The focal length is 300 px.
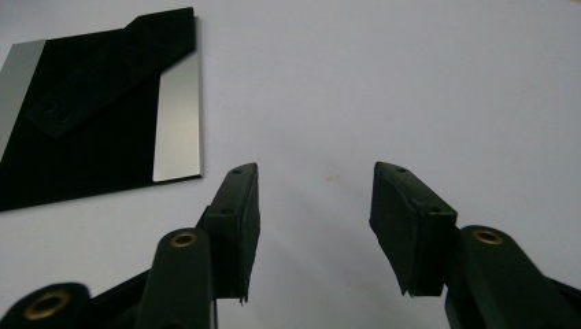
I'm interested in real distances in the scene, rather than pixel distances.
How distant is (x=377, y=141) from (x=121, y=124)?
17.4cm

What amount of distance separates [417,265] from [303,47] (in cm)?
20.3

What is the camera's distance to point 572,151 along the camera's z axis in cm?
18.2

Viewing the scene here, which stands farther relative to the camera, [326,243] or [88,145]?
[88,145]

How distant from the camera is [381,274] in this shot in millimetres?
152

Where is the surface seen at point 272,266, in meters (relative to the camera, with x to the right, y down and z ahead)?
(-0.010, 0.054, 0.157)

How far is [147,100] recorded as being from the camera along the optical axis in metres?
0.215

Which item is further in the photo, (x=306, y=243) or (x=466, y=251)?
(x=306, y=243)

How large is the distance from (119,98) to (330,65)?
6.24 inches

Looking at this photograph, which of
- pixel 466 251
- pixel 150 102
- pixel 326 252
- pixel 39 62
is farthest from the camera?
pixel 39 62

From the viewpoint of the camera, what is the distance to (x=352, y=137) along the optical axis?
0.634ft

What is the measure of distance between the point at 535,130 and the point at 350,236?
0.465 ft

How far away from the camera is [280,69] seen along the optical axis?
227 millimetres

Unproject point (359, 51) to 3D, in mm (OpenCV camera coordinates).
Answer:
(54, -88, 232)

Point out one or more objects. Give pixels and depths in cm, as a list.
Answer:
- white sheet [411,82]: 21.4 cm
- black plate [82,124]: 20.7 cm

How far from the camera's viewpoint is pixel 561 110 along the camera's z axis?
0.645 feet

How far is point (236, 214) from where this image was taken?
0.231ft

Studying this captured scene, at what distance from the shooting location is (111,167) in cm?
18.9
